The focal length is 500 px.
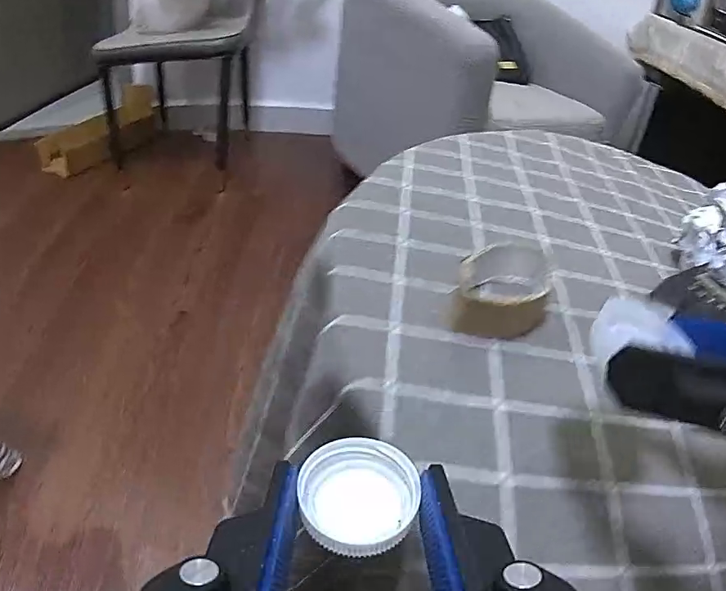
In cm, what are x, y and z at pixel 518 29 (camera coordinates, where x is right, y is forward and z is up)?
(45.4, 128.7, 79.6)

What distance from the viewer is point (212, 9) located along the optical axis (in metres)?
1.28

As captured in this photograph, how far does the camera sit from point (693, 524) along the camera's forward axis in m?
0.14

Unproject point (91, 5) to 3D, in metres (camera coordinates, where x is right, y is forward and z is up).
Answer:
(-1.384, 2.022, 1.558)

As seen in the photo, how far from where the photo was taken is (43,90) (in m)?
1.95

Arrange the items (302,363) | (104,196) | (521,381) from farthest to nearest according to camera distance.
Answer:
(104,196), (302,363), (521,381)

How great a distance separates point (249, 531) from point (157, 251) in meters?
1.11

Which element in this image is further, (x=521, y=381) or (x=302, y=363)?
(x=302, y=363)

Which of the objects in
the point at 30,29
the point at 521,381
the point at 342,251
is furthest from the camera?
the point at 30,29

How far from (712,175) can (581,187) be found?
5.074 feet

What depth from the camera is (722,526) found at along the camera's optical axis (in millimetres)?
137

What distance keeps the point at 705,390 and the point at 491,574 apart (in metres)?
0.06

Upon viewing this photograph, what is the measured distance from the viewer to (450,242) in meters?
0.26

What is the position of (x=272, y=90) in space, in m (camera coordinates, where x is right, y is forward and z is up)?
(-0.307, 1.620, 0.714)

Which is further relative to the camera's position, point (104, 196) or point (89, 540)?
point (104, 196)

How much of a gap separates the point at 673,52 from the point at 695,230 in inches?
56.29

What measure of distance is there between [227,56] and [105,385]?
0.84m

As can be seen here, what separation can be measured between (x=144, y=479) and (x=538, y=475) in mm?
672

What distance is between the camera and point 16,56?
171.1 cm

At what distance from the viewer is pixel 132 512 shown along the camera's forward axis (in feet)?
2.02

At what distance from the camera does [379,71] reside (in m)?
1.04

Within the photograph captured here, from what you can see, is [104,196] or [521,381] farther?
[104,196]

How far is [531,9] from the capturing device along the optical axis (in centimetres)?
126.1
